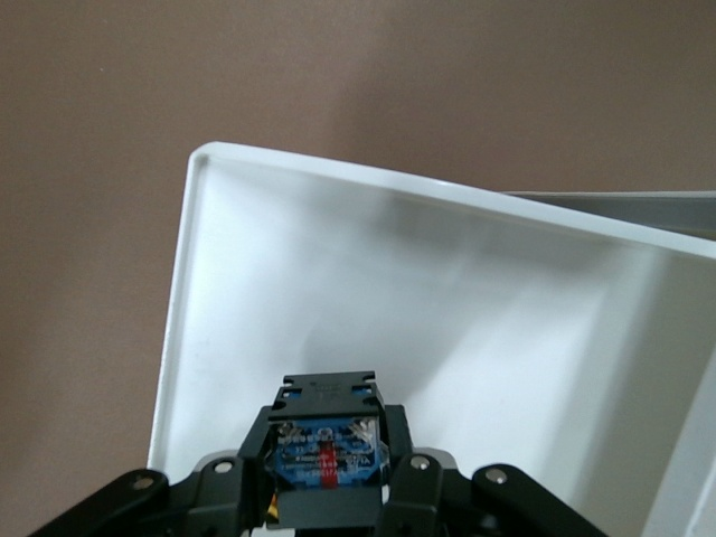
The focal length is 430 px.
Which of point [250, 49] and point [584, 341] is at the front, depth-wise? Point [584, 341].
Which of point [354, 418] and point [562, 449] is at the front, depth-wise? Point [354, 418].
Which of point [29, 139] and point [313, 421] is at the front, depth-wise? Point [313, 421].
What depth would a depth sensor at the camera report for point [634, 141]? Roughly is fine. 13 in.
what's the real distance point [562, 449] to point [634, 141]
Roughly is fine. 10 in.
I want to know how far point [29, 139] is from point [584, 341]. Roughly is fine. 14 in.
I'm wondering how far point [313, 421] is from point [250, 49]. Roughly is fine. 10 in.
